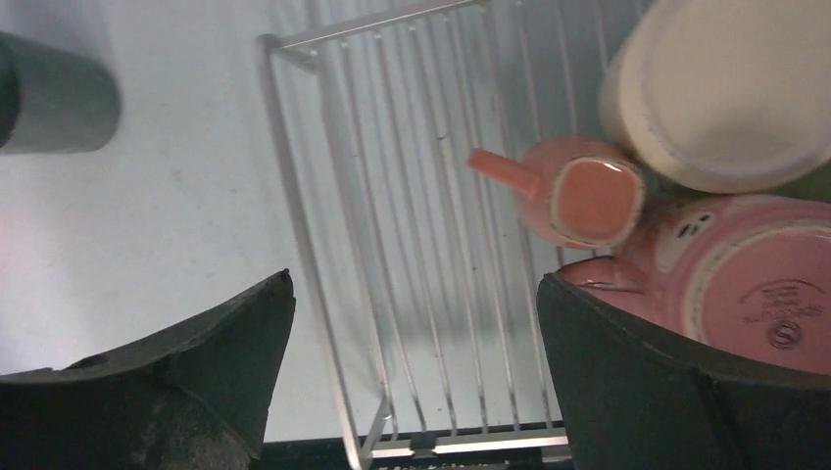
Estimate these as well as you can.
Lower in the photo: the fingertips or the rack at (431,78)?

the fingertips

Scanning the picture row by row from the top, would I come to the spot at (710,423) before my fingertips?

no

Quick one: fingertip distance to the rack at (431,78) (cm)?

22.5 cm

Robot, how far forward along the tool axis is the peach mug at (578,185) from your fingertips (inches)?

2.4 in

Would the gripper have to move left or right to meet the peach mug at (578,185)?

right

